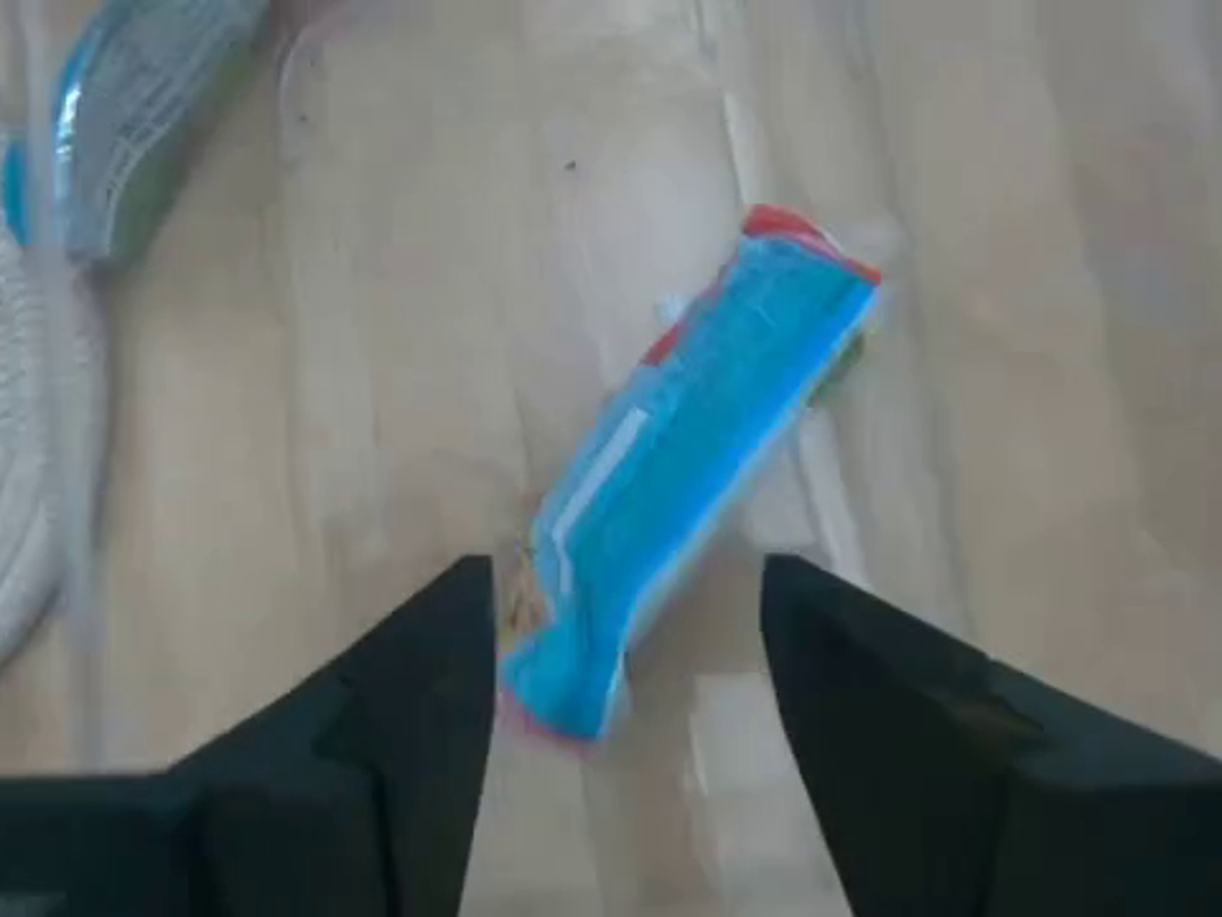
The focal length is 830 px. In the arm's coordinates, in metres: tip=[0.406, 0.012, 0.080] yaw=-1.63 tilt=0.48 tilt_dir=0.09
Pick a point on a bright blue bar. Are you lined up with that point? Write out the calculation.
Bright blue bar: pixel (688, 464)
Spot straight below the gripper: (629, 587)
Error right in the picture ~ 0.011 m
Error up in the picture ~ 0.026 m
Picture right, in the arm's axes = (cos(yaw), sin(yaw)) = (cos(-1.63), sin(-1.63)) = (-0.059, -0.998)
Picture up, in the arm's axes = (-sin(yaw), cos(yaw)) = (0.998, -0.059)
Move = error right * picture right + error up * picture up = 0.011 * (-0.059, -0.998) + 0.026 * (0.998, -0.059) = (0.025, -0.013) m
Target = tip + move = (0.406, 0.012) + (0.025, -0.013) = (0.431, -0.001) m
Distance to move = sqrt(0.025**2 + (-0.013)**2) = 0.028 m
Lined up (within 0.02 m)? 0.028 >= 0.02, so no
